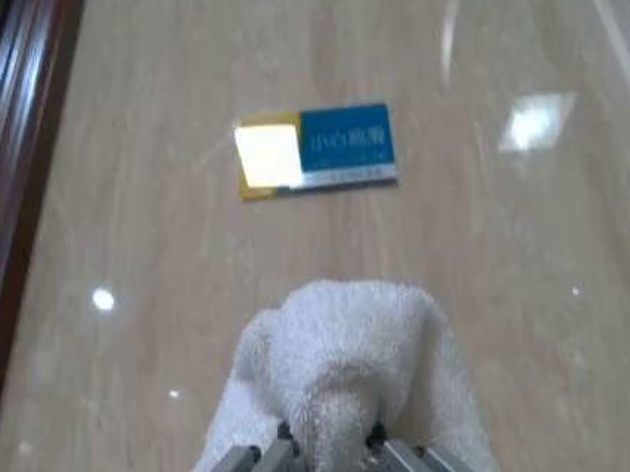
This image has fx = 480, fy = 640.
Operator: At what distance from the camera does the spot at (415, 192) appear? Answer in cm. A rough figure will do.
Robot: 35 cm
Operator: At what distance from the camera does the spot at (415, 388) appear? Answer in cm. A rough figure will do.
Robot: 19 cm
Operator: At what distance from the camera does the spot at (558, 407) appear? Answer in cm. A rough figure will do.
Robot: 28 cm
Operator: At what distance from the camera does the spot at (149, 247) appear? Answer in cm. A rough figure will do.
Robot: 34 cm
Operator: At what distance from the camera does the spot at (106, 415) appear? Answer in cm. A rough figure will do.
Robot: 29 cm
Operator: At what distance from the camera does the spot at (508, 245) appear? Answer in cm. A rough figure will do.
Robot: 32 cm
